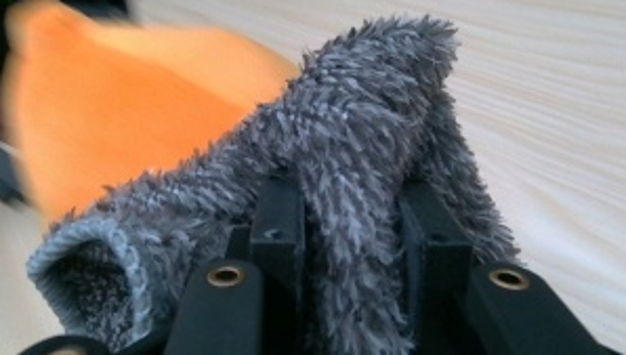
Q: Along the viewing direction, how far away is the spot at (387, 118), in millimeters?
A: 89 mm
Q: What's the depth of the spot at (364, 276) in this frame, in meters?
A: 0.077 m
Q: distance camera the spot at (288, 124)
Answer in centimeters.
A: 9.1 cm
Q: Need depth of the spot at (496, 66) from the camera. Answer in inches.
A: 10.9 in
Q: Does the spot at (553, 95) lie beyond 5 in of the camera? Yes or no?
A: Yes
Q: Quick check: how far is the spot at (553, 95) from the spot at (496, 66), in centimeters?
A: 4.2 cm
